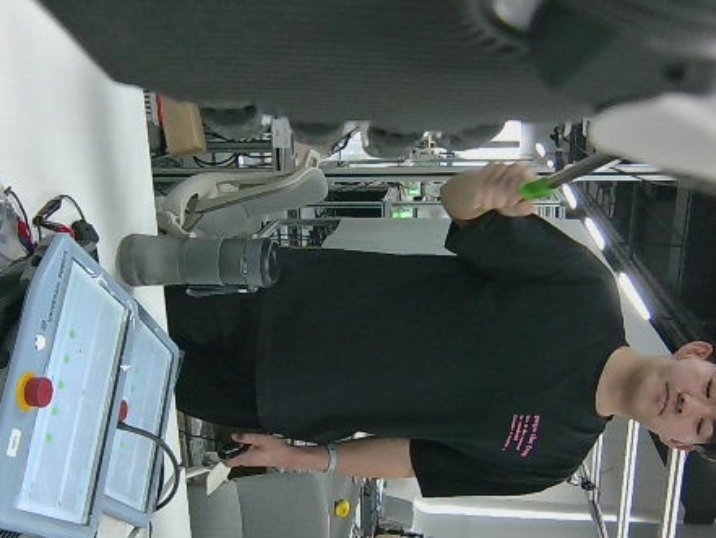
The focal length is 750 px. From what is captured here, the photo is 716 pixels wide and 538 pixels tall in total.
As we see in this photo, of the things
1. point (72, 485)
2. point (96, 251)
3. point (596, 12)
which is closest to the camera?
point (596, 12)

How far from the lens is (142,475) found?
3.367 ft

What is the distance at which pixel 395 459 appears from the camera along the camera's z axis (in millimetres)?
1452

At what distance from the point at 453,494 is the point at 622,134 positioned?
4.730 ft

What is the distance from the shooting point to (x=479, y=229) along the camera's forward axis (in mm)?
1312

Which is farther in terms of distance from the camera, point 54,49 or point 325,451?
point 325,451

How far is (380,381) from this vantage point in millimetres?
1330

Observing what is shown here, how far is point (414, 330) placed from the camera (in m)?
1.331

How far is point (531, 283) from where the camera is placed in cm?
133.9

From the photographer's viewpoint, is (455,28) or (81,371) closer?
(455,28)

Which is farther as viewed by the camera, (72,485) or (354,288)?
(354,288)

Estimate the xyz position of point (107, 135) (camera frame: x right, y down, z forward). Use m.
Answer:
(-0.355, -0.189, 1.061)

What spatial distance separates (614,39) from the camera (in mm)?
85

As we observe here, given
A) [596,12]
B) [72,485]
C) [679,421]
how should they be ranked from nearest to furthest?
[596,12] < [72,485] < [679,421]

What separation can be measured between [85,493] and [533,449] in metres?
0.820

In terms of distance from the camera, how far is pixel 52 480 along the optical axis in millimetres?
749

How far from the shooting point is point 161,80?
0.352 feet

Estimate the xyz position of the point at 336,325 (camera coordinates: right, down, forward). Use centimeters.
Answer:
(-3.8, 10.3, 135.0)

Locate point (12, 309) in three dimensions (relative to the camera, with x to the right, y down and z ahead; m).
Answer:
(-0.355, 0.041, 0.752)

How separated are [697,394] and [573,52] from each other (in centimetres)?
132.2

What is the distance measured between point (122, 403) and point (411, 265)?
0.645 m

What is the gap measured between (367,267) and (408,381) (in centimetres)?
23.1

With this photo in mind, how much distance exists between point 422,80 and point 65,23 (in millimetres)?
47
